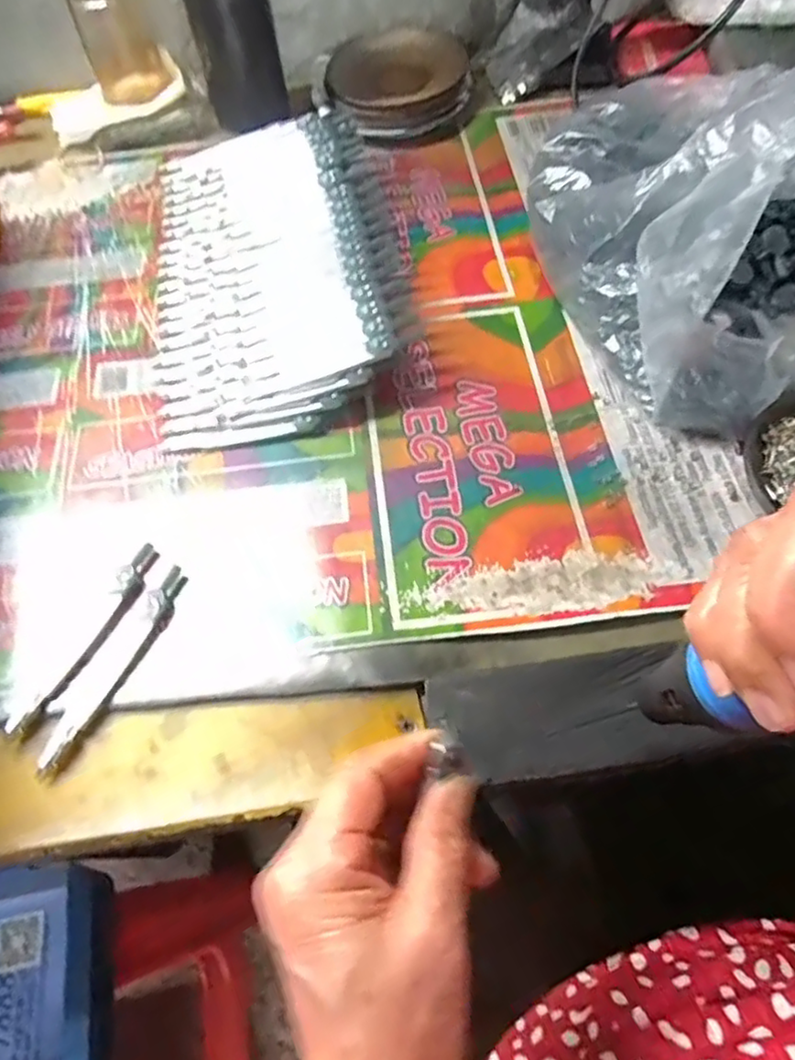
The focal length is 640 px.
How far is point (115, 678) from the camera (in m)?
0.307
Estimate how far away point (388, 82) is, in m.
0.534
